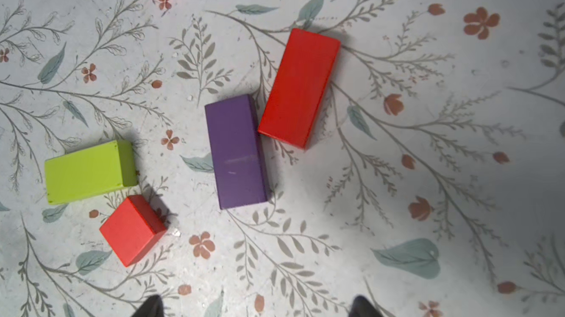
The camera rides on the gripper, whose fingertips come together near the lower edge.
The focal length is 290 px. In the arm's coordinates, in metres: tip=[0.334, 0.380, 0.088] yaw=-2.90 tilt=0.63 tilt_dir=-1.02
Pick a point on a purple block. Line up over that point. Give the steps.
Purple block: pixel (237, 150)
Where the gripper would land: (288, 258)
Offset right in the image ≈ -0.027 m
Offset up in the image ≈ 0.058 m
Image right, in the arm's axes = (cos(yaw), sin(yaw)) = (cos(-2.90), sin(-2.90)) = (-0.971, -0.239)
Image up, in the arm's axes = (-sin(yaw), cos(yaw)) = (0.239, -0.971)
Move = offset right × image right + offset up × image up = -0.027 × (-0.971, -0.239) + 0.058 × (0.239, -0.971) = (0.040, -0.050) m
New position = tip + move = (0.334, 0.380) + (0.040, -0.050) = (0.374, 0.330) m
Distance to move = √(0.040² + (-0.050)²) = 0.064 m
Lined up to begin with (within 0.02 m)? 0.064 ≥ 0.02, so no
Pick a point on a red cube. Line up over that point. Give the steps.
Red cube: pixel (132, 230)
Where the gripper would land: (288, 258)
Offset right in the image ≈ -0.095 m
Offset up in the image ≈ 0.013 m
Image right, in the arm's axes = (cos(yaw), sin(yaw)) = (cos(-2.90), sin(-2.90)) = (-0.971, -0.239)
Image up, in the arm's axes = (-sin(yaw), cos(yaw)) = (0.239, -0.971)
Move = offset right × image right + offset up × image up = -0.095 × (-0.971, -0.239) + 0.013 × (0.239, -0.971) = (0.095, 0.010) m
New position = tip + move = (0.334, 0.380) + (0.095, 0.010) = (0.429, 0.390) m
Distance to move = √(0.095² + 0.010²) = 0.096 m
Lined up to begin with (within 0.02 m)? 0.096 ≥ 0.02, so no
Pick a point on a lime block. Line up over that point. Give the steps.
Lime block: pixel (90, 172)
Where the gripper would land: (288, 258)
Offset right in the image ≈ -0.127 m
Offset up in the image ≈ 0.047 m
Image right, in the arm's axes = (cos(yaw), sin(yaw)) = (cos(-2.90), sin(-2.90)) = (-0.971, -0.239)
Image up, in the arm's axes = (-sin(yaw), cos(yaw)) = (0.239, -0.971)
Move = offset right × image right + offset up × image up = -0.127 × (-0.971, -0.239) + 0.047 × (0.239, -0.971) = (0.135, -0.015) m
New position = tip + move = (0.334, 0.380) + (0.135, -0.015) = (0.469, 0.365) m
Distance to move = √(0.135² + (-0.015)²) = 0.136 m
Lined up to begin with (within 0.02 m)? 0.136 ≥ 0.02, so no
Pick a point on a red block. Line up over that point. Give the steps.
Red block: pixel (298, 86)
Where the gripper would land: (288, 258)
Offset right in the image ≈ 0.009 m
Offset up in the image ≈ 0.091 m
Image right, in the arm's axes = (cos(yaw), sin(yaw)) = (cos(-2.90), sin(-2.90)) = (-0.971, -0.239)
Image up, in the arm's axes = (-sin(yaw), cos(yaw)) = (0.239, -0.971)
Move = offset right × image right + offset up × image up = 0.009 × (-0.971, -0.239) + 0.091 × (0.239, -0.971) = (0.013, -0.091) m
New position = tip + move = (0.334, 0.380) + (0.013, -0.091) = (0.347, 0.289) m
Distance to move = √(0.013² + (-0.091)²) = 0.092 m
Lined up to begin with (within 0.02 m)? 0.092 ≥ 0.02, so no
